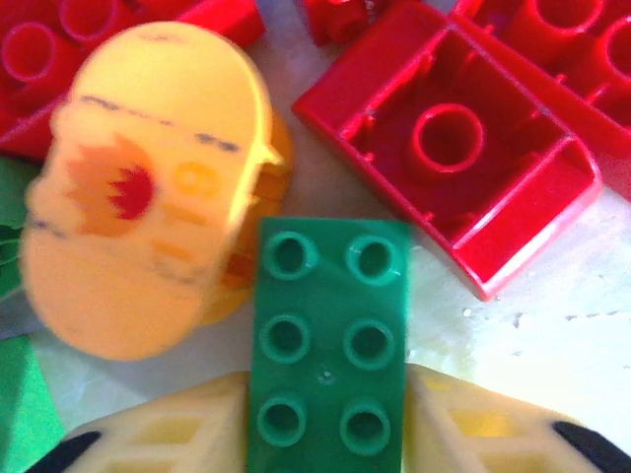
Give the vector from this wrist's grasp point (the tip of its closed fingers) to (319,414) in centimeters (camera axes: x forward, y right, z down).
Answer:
(-2.1, -0.1, -0.3)

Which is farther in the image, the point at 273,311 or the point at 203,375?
the point at 203,375

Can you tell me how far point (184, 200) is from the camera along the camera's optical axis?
2.67 inches

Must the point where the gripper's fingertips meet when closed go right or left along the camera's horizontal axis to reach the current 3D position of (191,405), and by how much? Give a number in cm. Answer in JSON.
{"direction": "left", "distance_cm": 2.6}

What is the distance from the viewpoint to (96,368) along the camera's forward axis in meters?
0.103

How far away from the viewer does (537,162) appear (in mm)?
69

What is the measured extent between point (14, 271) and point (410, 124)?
108 millimetres

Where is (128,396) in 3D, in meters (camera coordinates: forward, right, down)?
(0.102, -0.051, 0.043)

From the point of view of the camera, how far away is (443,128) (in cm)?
7.4

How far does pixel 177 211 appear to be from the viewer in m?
0.068

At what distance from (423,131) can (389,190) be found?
14 mm

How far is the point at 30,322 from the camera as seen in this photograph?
0.105m

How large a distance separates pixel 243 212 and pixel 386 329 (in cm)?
3.4

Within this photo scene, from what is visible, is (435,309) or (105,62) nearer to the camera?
(105,62)

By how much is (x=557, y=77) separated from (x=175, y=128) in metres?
0.071

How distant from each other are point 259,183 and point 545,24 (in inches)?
2.47

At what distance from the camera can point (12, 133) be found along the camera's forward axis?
0.265 ft

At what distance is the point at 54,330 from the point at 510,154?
0.092 m

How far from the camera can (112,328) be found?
6.9 centimetres

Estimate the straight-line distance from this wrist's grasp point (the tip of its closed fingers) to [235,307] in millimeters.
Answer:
29

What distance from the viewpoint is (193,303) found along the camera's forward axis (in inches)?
2.65

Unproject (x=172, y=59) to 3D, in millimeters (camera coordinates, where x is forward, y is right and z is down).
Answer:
(69, -26, -32)

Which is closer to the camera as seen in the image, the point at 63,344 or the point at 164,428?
the point at 164,428

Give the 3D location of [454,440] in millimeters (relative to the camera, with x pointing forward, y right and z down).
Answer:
(59, 21, 32)
